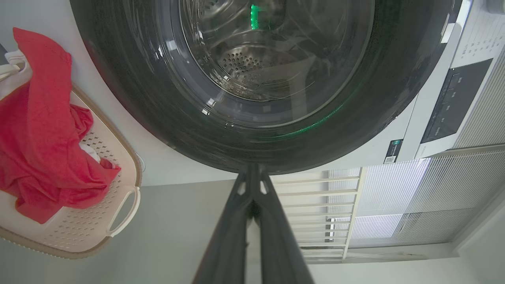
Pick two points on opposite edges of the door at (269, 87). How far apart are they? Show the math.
Physical span ≈ 47.2 cm
Edge pixels: (109, 87), (421, 87)
Span in pixels = 421 - 109 = 312 px
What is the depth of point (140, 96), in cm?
30.8
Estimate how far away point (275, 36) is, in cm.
30.2
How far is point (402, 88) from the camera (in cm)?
26.4
